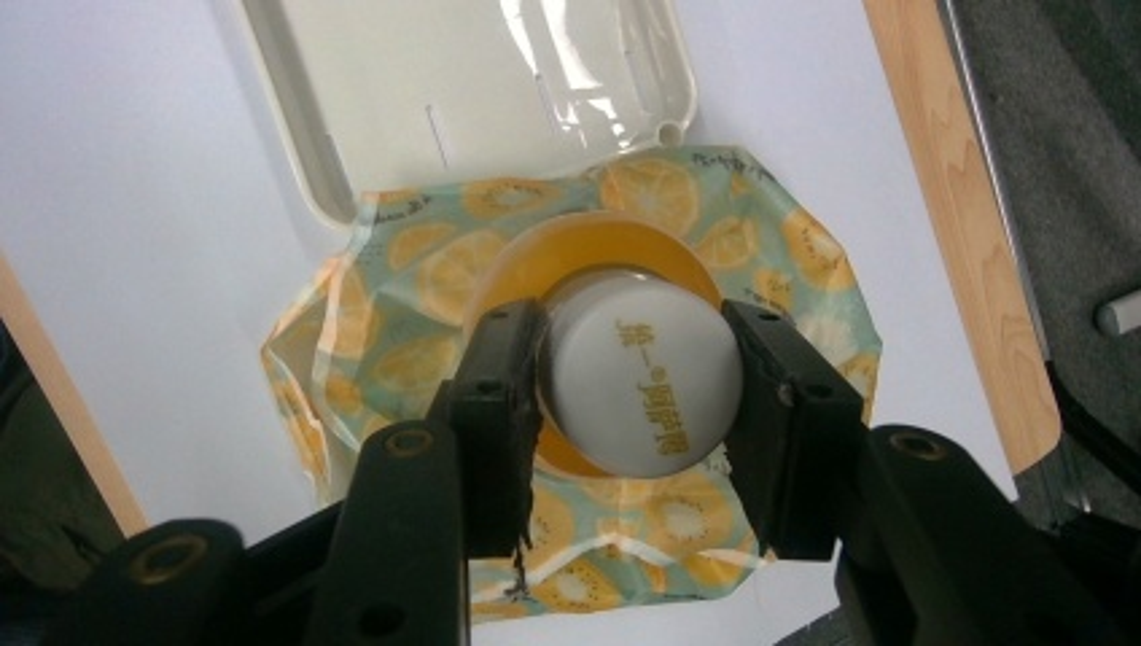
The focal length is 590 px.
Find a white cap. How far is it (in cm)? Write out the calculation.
Location: (639, 362)
Edge pixels: (543, 359), (739, 393)
Span in pixels = sqrt((739 - 543)^2 + (393 - 359)^2) = 199 px
Actual span: about 3.1 cm
Distance from the camera = focal length * actual span / span in pixels = 590 * 3.1 / 199 = 9.2 cm
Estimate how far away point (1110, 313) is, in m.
1.11
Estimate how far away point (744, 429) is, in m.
0.09
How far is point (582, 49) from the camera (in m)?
0.33
